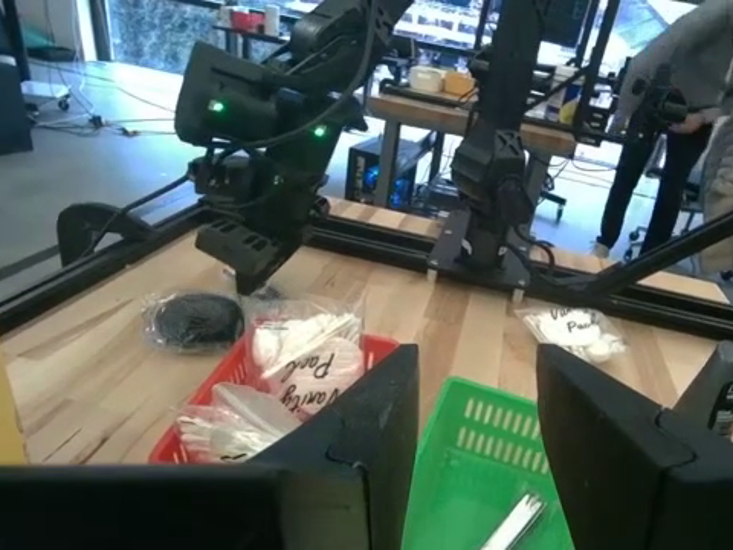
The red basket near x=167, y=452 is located 0.228 m from the end effector's fingertips.
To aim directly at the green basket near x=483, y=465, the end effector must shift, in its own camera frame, down.
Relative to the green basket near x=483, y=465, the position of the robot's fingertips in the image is higher.
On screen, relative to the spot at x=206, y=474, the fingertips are higher.
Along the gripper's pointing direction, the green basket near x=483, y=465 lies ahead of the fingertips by 0.196 m.
